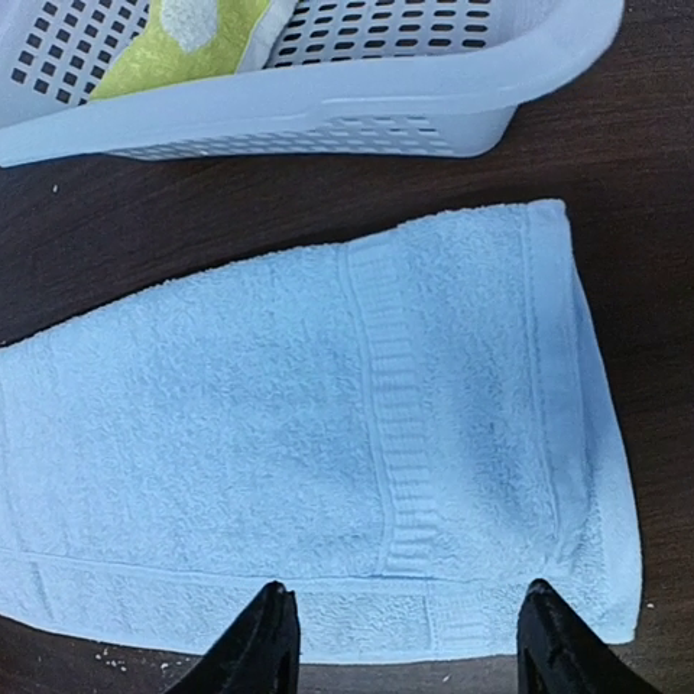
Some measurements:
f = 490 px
Prompt: If I push the yellow-green towel at pixel (203, 36) from its left side, will it move toward the centre or away from the centre of the photo?
Response: toward the centre

Prompt: Hooking the yellow-green towel at pixel (203, 36) and towing it leftward across the picture would take it which way, away from the centre or toward the centre?
Response: away from the centre

